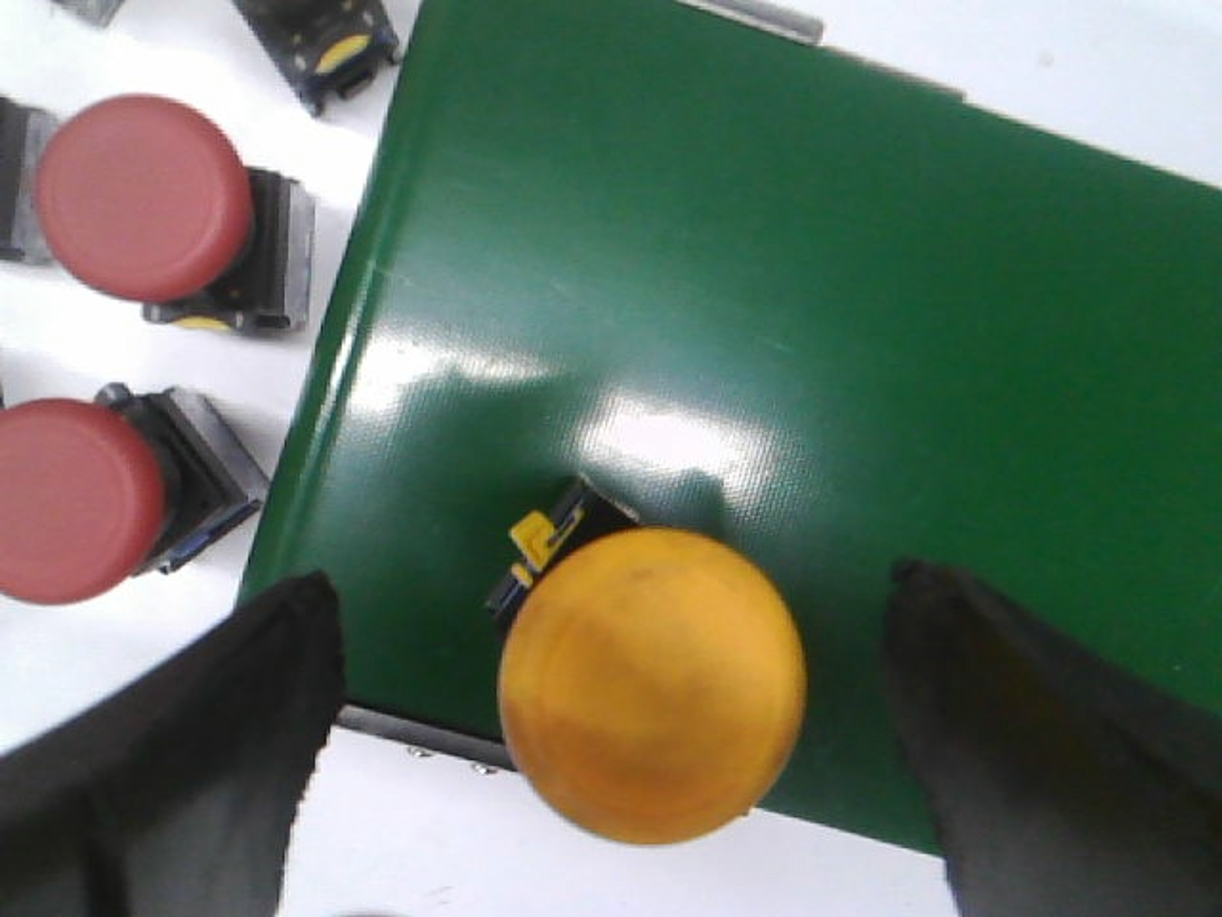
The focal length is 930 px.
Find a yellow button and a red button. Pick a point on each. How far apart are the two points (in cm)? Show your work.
Yellow button: at (652, 692), depth ≈ 12.7 cm
Red button: at (142, 190), depth ≈ 17.5 cm
Difference across the image ≈ 12.2 cm
Depth difference = 17.5 - 12.7 = 4.8 cm
Straight-line distance = √(difference across the image² + depth difference²) = √(12.2² + 4.8²) = 13.1 cm
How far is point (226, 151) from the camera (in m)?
0.177
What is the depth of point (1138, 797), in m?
0.071
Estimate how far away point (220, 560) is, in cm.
25.0
